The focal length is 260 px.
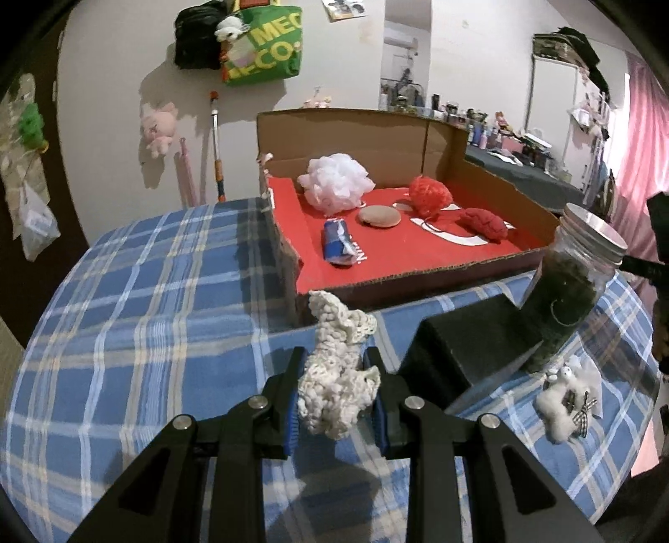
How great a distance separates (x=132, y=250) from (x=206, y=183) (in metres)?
1.014

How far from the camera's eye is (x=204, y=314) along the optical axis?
191mm

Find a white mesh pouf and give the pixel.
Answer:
(336,188)

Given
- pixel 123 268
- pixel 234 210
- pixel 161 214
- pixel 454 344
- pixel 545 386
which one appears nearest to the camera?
pixel 454 344

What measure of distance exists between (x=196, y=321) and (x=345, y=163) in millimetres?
264

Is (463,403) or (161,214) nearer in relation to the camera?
(463,403)

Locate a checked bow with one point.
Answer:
[584,415]

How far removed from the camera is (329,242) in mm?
249

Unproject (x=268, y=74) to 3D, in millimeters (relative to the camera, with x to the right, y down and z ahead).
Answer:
(-265, -858, 723)

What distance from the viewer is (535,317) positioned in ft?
0.470

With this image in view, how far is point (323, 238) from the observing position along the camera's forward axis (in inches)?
10.63

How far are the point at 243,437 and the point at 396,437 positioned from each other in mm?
45

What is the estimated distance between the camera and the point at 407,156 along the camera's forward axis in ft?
1.272

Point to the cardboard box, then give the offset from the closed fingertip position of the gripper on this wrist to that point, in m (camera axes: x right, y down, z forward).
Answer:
[376, 284], offset (0.029, -0.038, 0.045)

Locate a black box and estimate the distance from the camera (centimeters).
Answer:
(464, 346), 10.1 centimeters

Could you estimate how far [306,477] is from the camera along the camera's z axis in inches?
4.20

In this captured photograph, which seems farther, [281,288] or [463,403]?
[281,288]

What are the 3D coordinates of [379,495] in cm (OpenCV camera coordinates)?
(2.3, 10.7, 10.1)

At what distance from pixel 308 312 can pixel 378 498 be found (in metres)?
0.127

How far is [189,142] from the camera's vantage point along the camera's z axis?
91.7cm

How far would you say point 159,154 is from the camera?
822 millimetres
